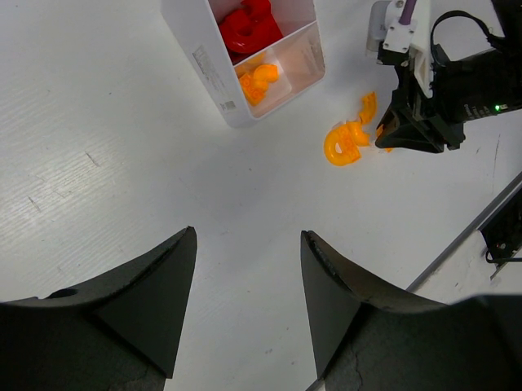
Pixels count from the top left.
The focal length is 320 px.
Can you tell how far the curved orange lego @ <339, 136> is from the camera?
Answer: 39.8 cm
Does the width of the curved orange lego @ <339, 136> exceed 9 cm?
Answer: no
